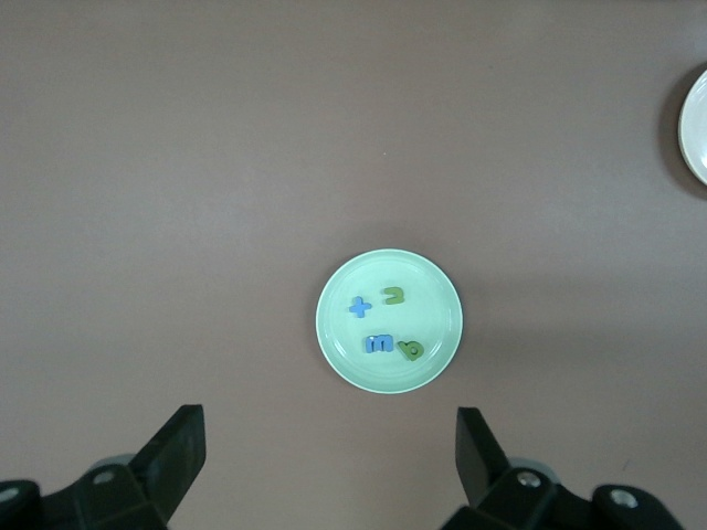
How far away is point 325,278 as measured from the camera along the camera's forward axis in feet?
1.994

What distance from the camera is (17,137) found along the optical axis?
1.969ft

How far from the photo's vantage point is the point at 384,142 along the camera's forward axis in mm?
595

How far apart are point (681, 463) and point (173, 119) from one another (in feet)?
2.879

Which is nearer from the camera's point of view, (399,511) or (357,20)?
(357,20)

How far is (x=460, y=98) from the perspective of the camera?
59.0 cm

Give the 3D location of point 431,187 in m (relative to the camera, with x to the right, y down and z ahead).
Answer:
(0.104, -0.115, 0.598)

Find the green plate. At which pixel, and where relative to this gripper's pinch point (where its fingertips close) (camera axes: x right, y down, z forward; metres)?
[341, 359], offset (-0.011, 0.064, 0.438)

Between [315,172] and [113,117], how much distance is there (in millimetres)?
295

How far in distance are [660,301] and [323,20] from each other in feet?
2.023

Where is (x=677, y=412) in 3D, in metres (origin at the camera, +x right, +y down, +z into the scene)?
(0.463, 0.206, 0.613)

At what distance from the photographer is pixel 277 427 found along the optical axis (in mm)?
622

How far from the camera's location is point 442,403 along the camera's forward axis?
61.6 cm

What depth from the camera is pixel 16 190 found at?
60.5cm

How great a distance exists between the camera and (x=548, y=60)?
58.6 cm

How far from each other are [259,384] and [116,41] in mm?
522
